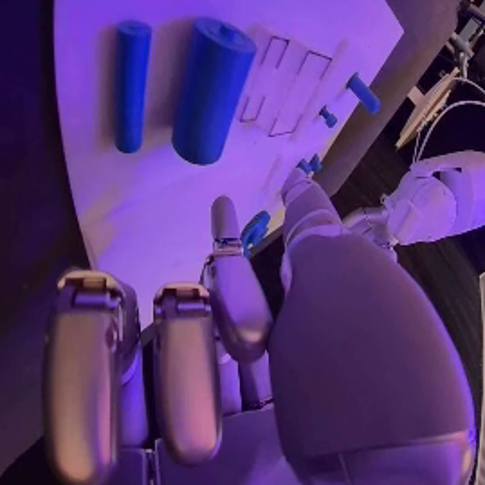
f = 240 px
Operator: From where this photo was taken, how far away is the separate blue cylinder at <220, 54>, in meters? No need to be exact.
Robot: 0.09 m.
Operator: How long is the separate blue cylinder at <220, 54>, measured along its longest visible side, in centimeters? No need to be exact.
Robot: 6 cm.
